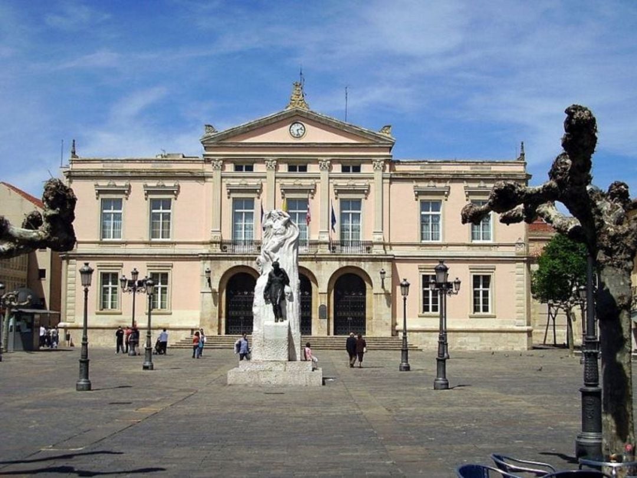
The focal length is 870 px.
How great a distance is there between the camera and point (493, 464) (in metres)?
11.9

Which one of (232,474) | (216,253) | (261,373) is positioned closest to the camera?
(232,474)

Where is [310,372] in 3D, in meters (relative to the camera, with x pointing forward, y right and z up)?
(26.55, -0.24, -4.10)

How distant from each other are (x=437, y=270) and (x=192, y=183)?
30.9 meters

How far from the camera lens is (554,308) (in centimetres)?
7781

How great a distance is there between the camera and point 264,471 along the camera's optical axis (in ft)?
37.7

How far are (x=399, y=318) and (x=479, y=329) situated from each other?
5154mm

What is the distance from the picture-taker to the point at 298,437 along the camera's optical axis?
48.3 ft

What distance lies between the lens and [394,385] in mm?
26781

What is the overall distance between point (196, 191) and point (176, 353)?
40.5 ft

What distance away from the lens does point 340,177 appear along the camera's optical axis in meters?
55.9

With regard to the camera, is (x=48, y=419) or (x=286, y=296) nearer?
(x=48, y=419)

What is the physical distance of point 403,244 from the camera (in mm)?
55781

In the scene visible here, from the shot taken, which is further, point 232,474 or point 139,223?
point 139,223

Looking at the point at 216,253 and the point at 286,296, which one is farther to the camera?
the point at 216,253

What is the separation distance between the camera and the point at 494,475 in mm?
11352

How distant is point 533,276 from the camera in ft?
221

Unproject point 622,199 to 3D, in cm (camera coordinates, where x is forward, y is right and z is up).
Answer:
(1133, 397, 52)

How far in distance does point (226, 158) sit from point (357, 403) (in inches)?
1457

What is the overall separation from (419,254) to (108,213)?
20312 mm

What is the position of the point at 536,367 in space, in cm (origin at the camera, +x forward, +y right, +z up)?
(3775, 949, -560)

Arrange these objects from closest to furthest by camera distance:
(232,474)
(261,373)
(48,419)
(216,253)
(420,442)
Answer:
(232,474) → (420,442) → (48,419) → (261,373) → (216,253)

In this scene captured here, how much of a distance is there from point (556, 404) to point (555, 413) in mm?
2119
